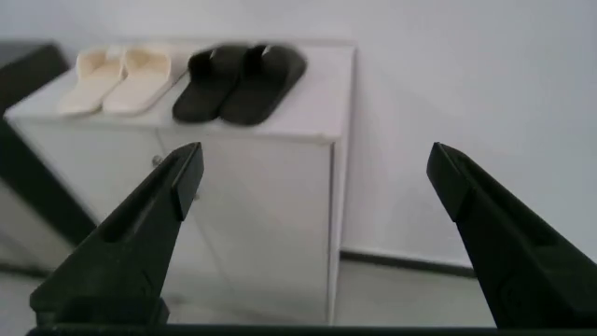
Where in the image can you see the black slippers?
(237, 69)

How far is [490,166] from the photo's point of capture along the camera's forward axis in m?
0.633

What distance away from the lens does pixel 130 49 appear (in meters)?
0.517

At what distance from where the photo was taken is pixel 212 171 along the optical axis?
0.463 m
